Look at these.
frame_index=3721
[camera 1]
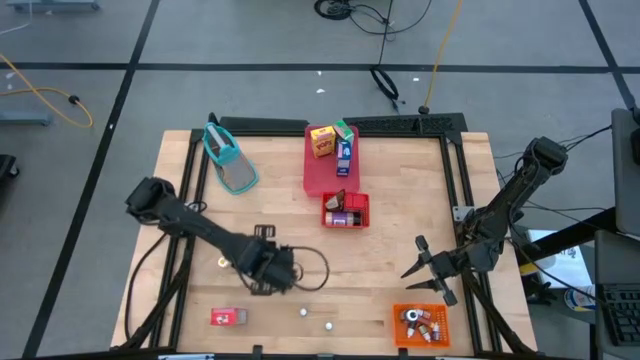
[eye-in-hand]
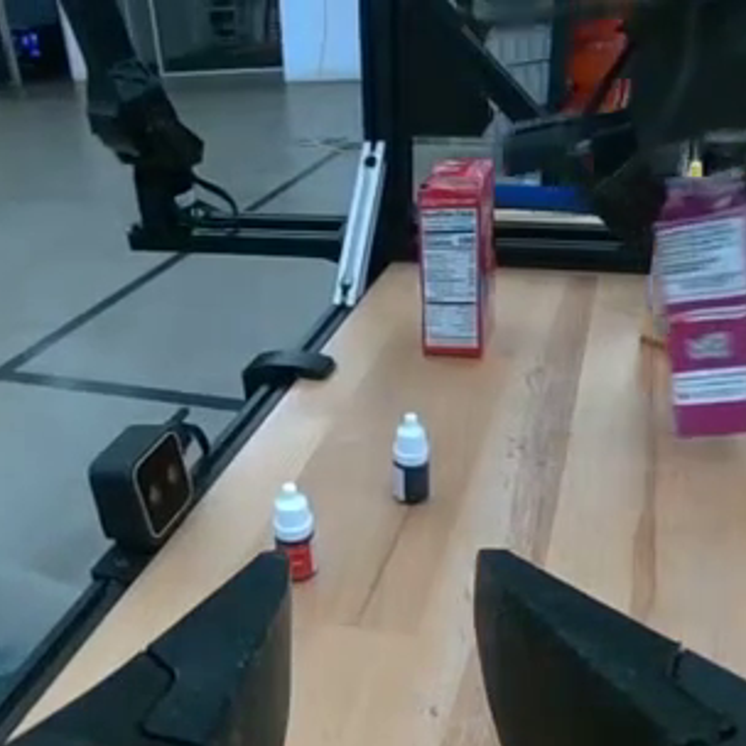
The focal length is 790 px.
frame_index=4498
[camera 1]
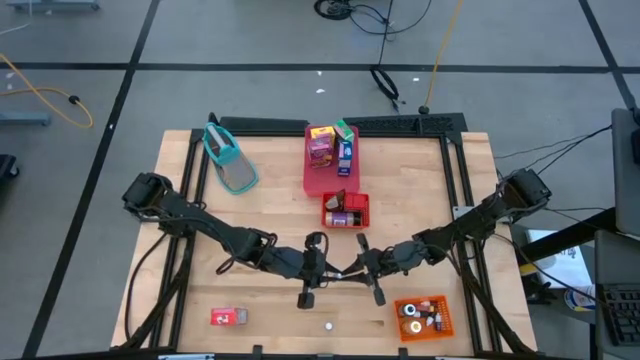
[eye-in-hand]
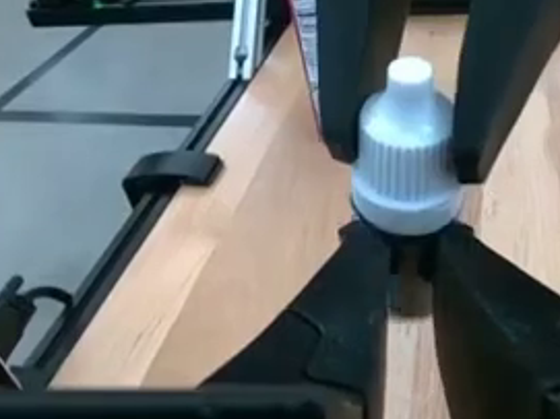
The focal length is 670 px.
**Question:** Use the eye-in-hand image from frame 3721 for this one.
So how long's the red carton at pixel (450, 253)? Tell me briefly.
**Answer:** Estimated 12.9 cm.

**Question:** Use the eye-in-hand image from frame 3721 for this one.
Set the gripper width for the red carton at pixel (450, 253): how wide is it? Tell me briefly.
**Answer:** Probably around 4.8 cm.

